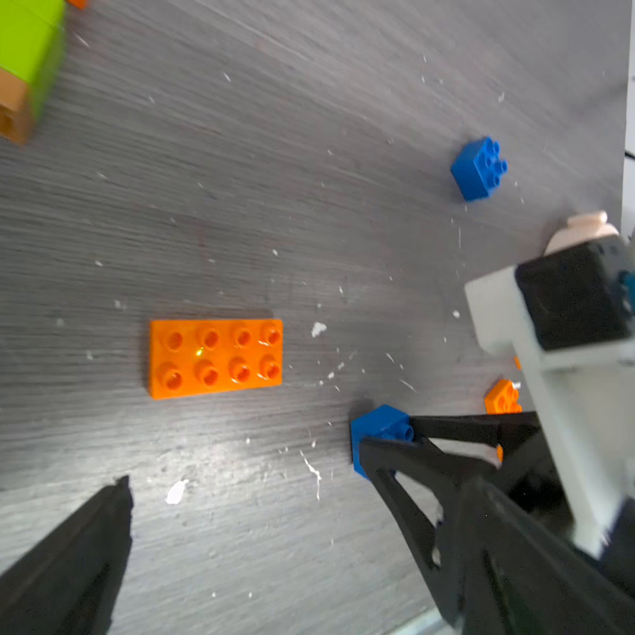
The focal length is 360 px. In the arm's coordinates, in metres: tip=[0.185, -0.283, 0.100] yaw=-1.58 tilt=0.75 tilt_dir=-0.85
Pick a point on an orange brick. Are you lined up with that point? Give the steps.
Orange brick: pixel (208, 355)
Going straight down, the gripper lands at: (182, 423)
Error right in the image ≈ 0.008 m
Error up in the image ≈ 0.030 m
Image right, in the arm's axes = (cos(yaw), sin(yaw)) = (cos(-1.58), sin(-1.58)) = (-0.009, -1.000)
Image up, in the arm's axes = (-sin(yaw), cos(yaw)) = (1.000, -0.009)
Move = error right × image right + error up × image up = 0.008 × (-0.009, -1.000) + 0.030 × (1.000, -0.009) = (0.030, -0.008) m
Target = tip + move = (0.185, -0.283) + (0.030, -0.008) = (0.215, -0.291) m
Length of the move = √(0.030² + (-0.008)²) = 0.031 m
Lined up (within 0.02 m)? 0.031 ≥ 0.02, so no
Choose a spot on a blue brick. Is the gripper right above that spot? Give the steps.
Blue brick: pixel (479, 168)
Going straight down, the gripper lands at: (182, 423)
Error right in the image ≈ 0.217 m
Error up in the image ≈ 0.148 m
Image right, in the arm's axes = (cos(yaw), sin(yaw)) = (cos(-1.58), sin(-1.58)) = (-0.009, -1.000)
Image up, in the arm's axes = (-sin(yaw), cos(yaw)) = (1.000, -0.009)
Move = error right × image right + error up × image up = 0.217 × (-0.009, -1.000) + 0.148 × (1.000, -0.009) = (0.146, -0.218) m
Target = tip + move = (0.185, -0.283) + (0.146, -0.218) = (0.331, -0.501) m
Length of the move = √(0.146² + (-0.218)²) = 0.262 m
Lined up (within 0.02 m)? 0.262 ≥ 0.02, so no
